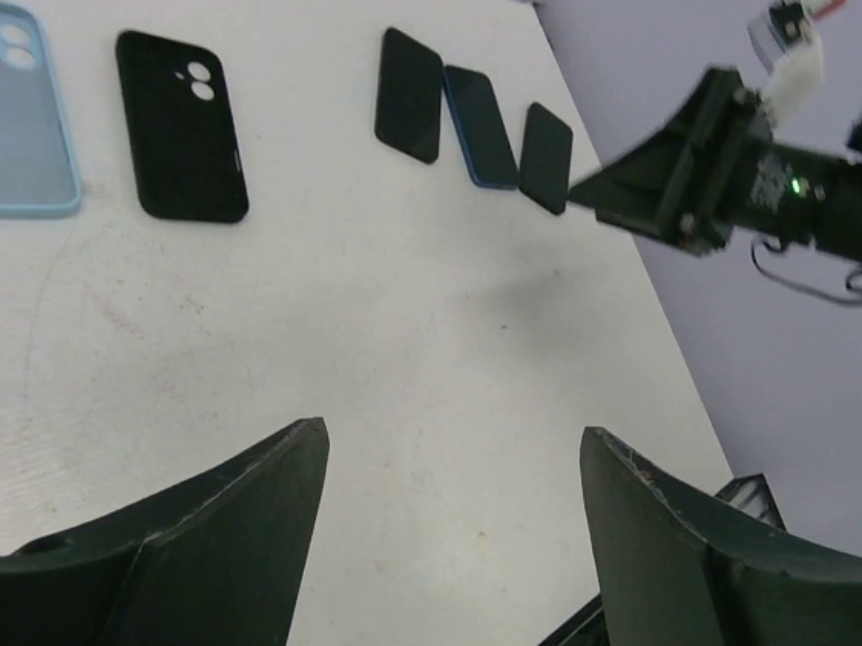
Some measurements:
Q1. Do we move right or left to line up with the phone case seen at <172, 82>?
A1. To grasp the phone case seen at <172, 82>, the jaws have to slide left.

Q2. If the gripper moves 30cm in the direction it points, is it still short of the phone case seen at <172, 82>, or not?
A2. yes

